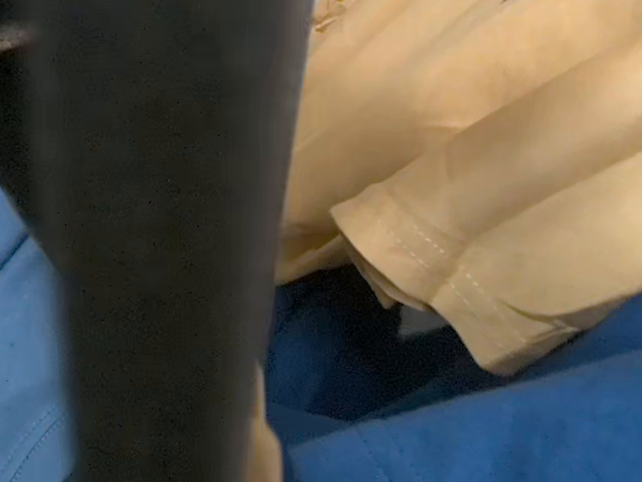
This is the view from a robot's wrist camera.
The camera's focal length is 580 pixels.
[INFO] the spot at pixel 565,437 camera depth: 0.12 m.
[INFO] the spot at pixel 581,233 → the spot at pixel 620,24 length: 0.10 m.
[INFO] range delta the spot at pixel 451,75 minus the spot at pixel 556,86: 0.10 m.
[INFO] the spot at pixel 620,24 vs the spot at pixel 555,327 farther: The spot at pixel 620,24.
[INFO] measured distance the spot at pixel 556,86 to the spot at pixel 555,327: 0.06 m.
[INFO] the spot at pixel 581,233 camera depth: 0.17 m.
